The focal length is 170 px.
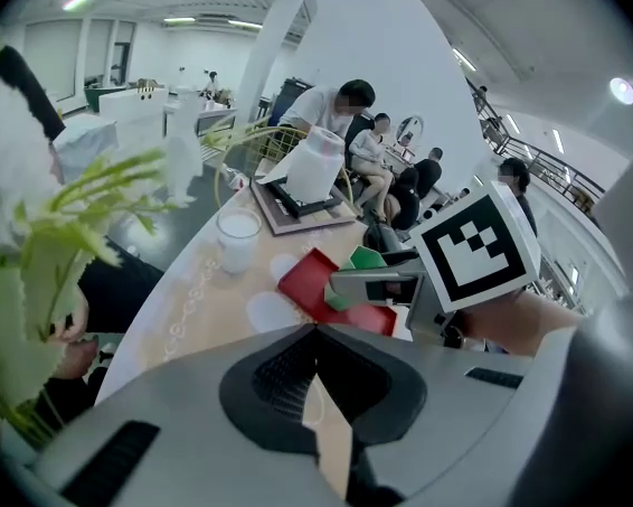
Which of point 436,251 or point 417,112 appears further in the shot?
point 417,112

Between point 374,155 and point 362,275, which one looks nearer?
point 362,275

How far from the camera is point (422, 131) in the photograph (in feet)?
7.55

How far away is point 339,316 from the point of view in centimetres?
25.6

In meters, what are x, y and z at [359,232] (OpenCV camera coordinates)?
(0.114, -0.056, 0.434)

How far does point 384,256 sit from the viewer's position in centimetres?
24.0

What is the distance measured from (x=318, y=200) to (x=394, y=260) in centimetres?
19.9

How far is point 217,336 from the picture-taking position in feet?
0.56

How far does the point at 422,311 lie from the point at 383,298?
0.04 metres

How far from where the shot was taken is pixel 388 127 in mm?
1684

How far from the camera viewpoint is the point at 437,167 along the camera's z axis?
2.06 metres

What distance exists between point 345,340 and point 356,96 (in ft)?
4.52

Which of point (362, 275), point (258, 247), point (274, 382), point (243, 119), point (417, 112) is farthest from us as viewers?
point (417, 112)

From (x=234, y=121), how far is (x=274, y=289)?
2.37 meters

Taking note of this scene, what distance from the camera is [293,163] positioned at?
282 mm

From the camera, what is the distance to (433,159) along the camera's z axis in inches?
83.51

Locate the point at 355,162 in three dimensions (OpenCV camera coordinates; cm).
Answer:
(47.4, -109.6, 185.4)

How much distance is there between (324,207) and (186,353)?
0.34 metres

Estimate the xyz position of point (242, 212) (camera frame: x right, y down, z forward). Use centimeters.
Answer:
(-9.7, -5.3, 20.3)

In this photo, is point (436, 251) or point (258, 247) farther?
point (258, 247)

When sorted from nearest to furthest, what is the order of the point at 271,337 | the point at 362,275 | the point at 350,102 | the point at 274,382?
the point at 274,382
the point at 271,337
the point at 362,275
the point at 350,102

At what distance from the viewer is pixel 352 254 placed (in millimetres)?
235

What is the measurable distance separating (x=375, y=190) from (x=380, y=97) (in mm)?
1826
